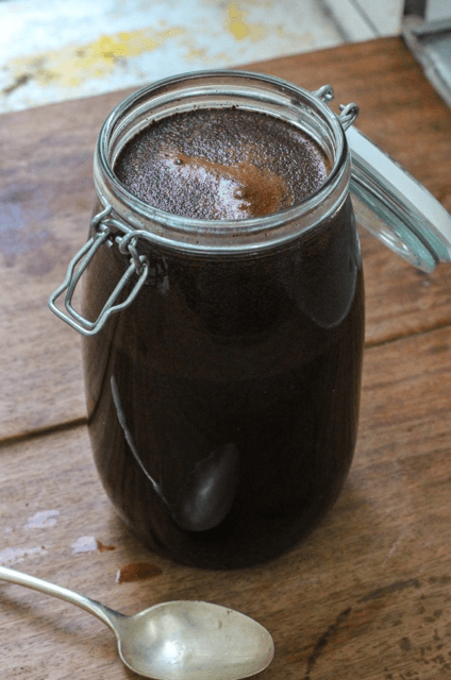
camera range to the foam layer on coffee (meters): 0.554
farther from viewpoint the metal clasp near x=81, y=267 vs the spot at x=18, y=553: spot at x=18, y=553
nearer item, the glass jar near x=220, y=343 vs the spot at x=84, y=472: glass jar near x=220, y=343
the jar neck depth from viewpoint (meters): 0.583
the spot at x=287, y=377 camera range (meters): 0.541
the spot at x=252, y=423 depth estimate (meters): 0.548
